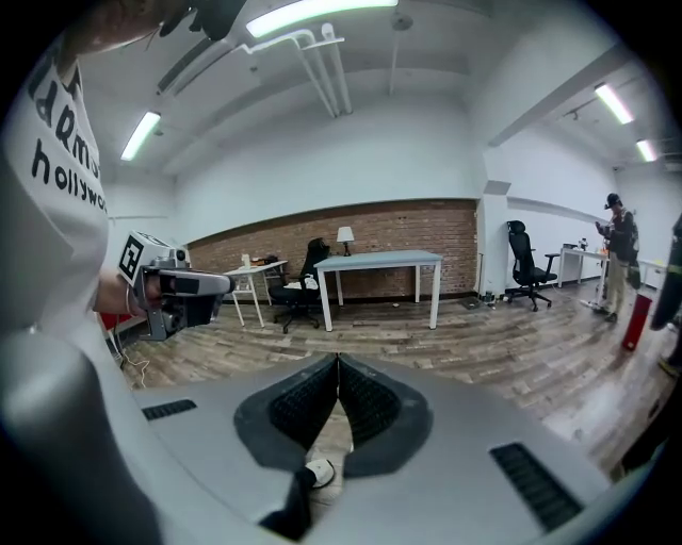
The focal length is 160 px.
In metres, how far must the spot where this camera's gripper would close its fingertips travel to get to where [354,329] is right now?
1.70

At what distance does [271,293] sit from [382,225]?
1.66 metres

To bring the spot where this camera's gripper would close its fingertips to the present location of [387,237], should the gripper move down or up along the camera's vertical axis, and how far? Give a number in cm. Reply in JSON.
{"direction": "up", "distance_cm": 57.1}

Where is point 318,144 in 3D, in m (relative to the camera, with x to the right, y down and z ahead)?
(-0.298, -1.821, 1.845)

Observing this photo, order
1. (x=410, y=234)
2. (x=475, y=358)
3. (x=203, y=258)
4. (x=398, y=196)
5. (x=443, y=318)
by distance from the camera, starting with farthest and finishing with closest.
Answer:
(x=203, y=258) > (x=410, y=234) > (x=398, y=196) > (x=443, y=318) > (x=475, y=358)

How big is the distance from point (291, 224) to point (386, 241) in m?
1.40

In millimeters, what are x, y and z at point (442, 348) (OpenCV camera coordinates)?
(894, 632, 1190)

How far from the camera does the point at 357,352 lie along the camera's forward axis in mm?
1324

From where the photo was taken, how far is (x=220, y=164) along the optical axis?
2.17m

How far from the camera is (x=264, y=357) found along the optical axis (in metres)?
1.33

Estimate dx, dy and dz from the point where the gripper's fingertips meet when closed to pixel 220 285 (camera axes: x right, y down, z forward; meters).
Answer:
(-0.156, -0.040, 0.083)

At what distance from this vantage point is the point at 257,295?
8.751ft

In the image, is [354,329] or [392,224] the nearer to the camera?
[354,329]

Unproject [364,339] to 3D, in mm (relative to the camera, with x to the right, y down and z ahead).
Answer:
(248, 622, 1515)

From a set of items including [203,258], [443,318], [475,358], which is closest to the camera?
[475,358]

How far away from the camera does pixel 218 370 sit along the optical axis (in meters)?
1.11

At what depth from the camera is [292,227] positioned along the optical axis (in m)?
2.29

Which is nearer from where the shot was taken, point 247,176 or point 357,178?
point 357,178

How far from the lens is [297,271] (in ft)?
8.00

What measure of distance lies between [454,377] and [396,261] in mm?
1035

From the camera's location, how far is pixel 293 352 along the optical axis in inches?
54.70

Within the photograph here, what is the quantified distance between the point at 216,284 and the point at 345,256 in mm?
1870

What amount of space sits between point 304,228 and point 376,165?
130.8 centimetres

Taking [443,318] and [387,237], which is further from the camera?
[387,237]

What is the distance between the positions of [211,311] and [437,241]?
2.41 metres

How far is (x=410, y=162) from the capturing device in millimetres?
1689

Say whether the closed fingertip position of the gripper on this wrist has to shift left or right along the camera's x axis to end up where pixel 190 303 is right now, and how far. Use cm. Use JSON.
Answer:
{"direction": "left", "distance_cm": 22.5}
